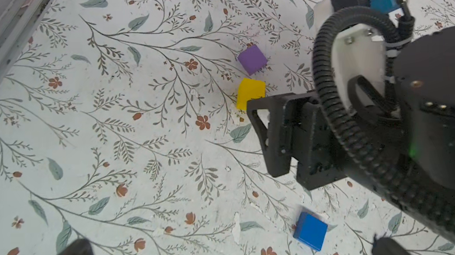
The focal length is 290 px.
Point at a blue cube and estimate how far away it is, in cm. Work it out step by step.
Location: (312, 229)
Edge pixels: (297, 222), (324, 238)
Span in pixels = sqrt((324 - 297)**2 + (238 - 222)**2) = 31 px
True span ~ 3.5 cm
Distance = focal length * true span / span in pixels = 290 * 3.5 / 31 = 32.7 cm
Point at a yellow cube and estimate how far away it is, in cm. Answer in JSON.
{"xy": [251, 88], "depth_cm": 36.8}
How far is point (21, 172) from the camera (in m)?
0.31
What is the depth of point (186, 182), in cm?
34.2
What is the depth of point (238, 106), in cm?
37.0
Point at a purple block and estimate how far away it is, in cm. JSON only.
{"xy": [254, 61], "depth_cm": 39.9}
